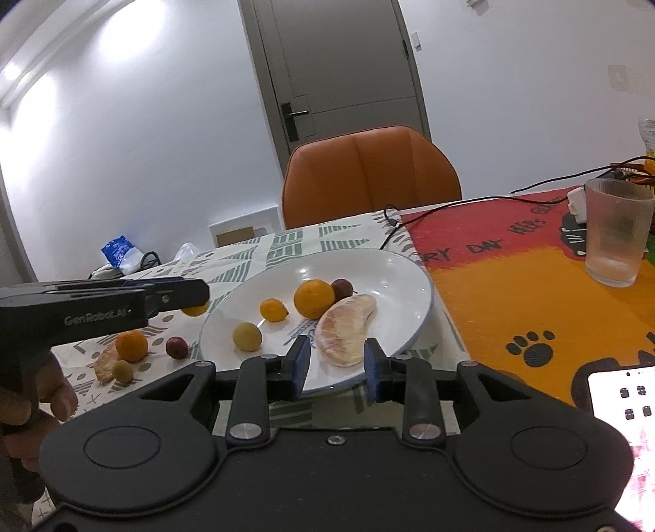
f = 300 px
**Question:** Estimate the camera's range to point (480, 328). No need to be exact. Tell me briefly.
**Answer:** I'd estimate 237 millimeters.

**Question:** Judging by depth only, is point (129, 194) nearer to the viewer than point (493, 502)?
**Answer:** no

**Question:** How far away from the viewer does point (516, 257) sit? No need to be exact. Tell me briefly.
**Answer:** Roughly 323 millimeters.

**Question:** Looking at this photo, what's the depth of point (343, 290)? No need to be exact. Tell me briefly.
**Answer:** Point (343, 290) sits about 288 millimeters away.

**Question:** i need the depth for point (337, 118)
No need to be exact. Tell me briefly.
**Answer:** Its depth is about 1540 millimeters.

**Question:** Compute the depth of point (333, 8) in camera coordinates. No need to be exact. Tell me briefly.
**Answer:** 1252 millimeters or so.

